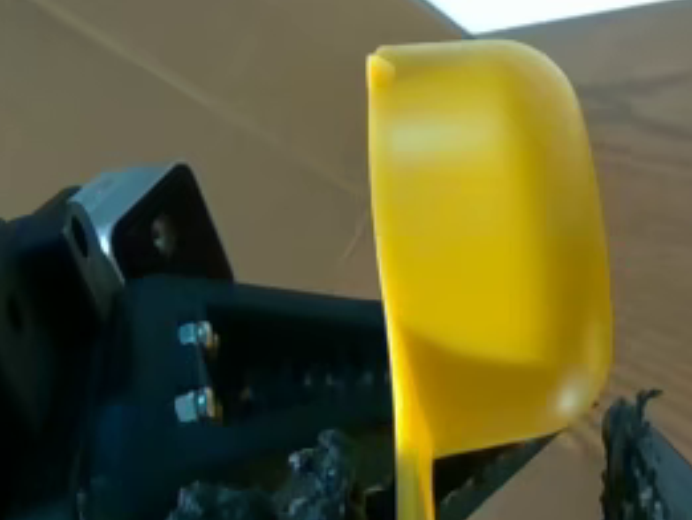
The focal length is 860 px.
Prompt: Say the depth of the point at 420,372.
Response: Approx. 10.0 centimetres.

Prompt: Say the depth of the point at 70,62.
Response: Approx. 81.2 centimetres.

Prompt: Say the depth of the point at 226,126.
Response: Approx. 86.7 centimetres.

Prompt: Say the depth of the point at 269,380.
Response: Approx. 14.6 centimetres.

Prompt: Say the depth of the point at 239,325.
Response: Approx. 14.9 centimetres.

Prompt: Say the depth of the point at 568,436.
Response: Approx. 53.0 centimetres.

